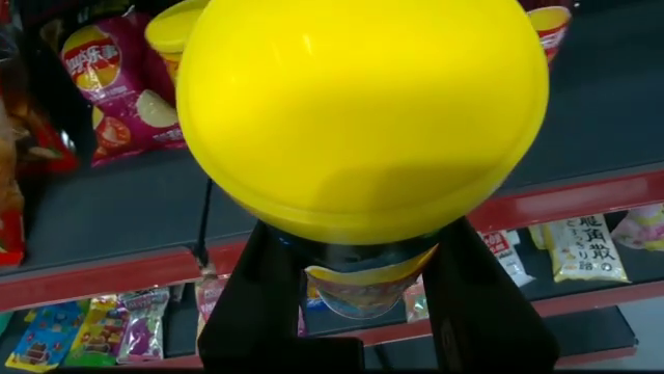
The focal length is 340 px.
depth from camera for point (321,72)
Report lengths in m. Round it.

0.06 m

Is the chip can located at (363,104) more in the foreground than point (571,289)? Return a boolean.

true

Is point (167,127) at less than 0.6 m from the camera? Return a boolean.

true

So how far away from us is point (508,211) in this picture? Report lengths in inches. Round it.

13 in

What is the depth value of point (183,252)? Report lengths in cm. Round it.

36 cm

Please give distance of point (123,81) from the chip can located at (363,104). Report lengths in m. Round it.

0.47 m

